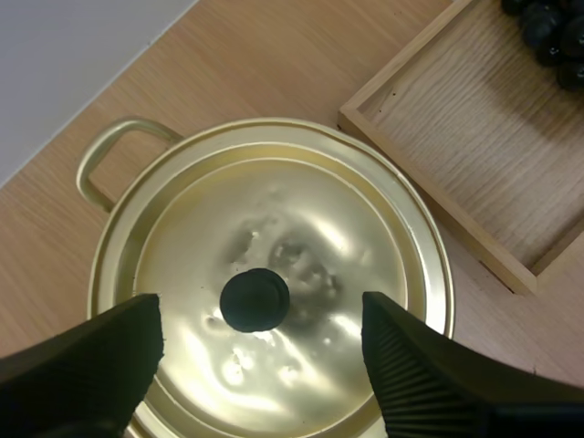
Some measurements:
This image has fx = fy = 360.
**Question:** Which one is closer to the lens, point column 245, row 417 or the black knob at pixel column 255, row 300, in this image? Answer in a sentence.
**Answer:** Of point column 245, row 417 and the black knob at pixel column 255, row 300, the shallower in depth is the black knob at pixel column 255, row 300.

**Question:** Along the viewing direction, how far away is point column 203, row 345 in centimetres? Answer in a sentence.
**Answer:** Point column 203, row 345 has a depth from the camera of 16.6 centimetres.

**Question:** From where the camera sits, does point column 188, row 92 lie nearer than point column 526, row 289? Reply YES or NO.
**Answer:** NO

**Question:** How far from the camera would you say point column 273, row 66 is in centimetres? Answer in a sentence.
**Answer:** The camera's distance to point column 273, row 66 comes out to 26.0 centimetres.

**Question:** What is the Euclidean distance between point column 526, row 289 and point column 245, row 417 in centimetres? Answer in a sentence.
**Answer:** In the real scene, point column 526, row 289 and point column 245, row 417 are separated by 17.1 centimetres, point to point.

